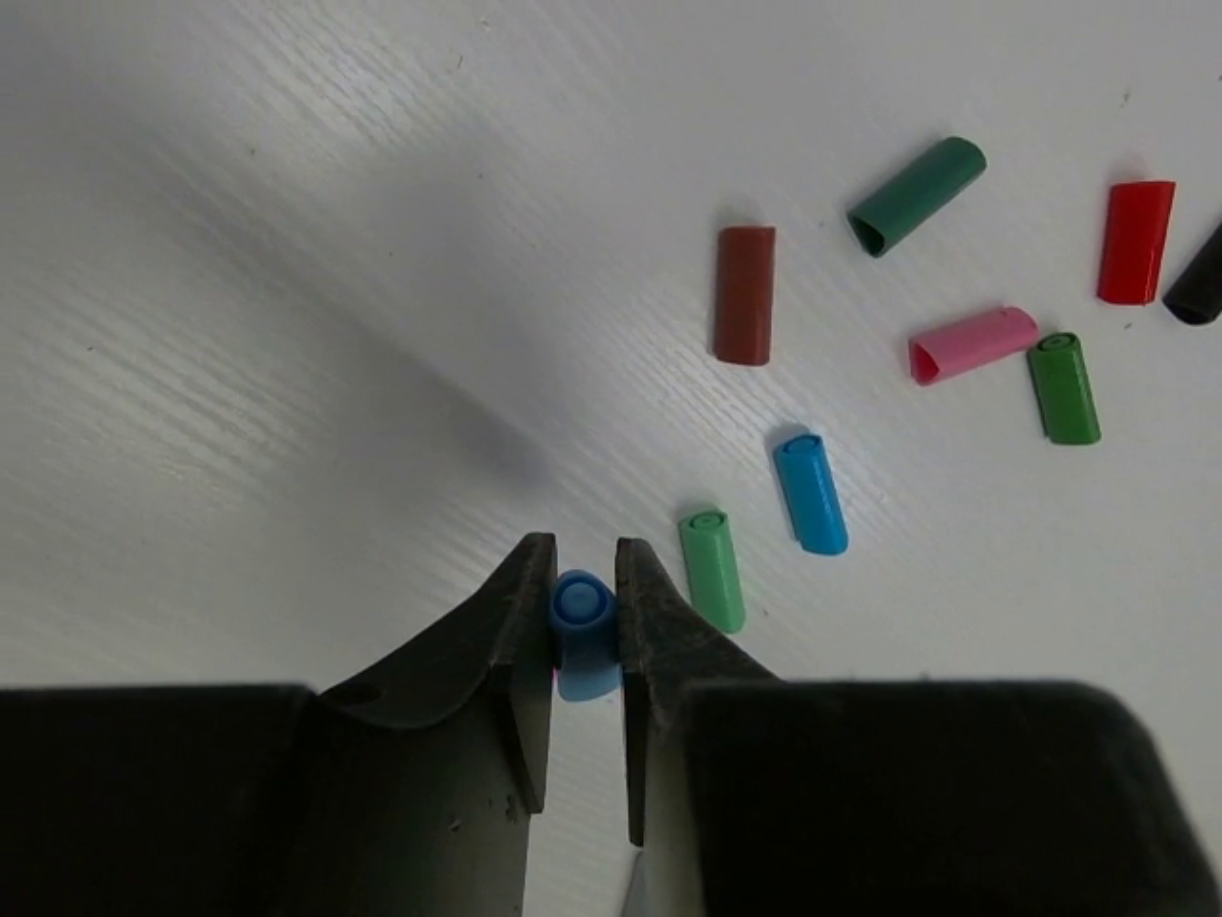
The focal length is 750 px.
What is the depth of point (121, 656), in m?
0.16
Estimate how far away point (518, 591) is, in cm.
11.0
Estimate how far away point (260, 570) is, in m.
0.17
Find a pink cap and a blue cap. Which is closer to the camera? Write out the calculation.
Pink cap: pixel (990, 335), depth ≈ 18.6 cm
Blue cap: pixel (583, 616), depth ≈ 11.9 cm
Comparison: 11.9 < 18.6
Closer to the camera: blue cap
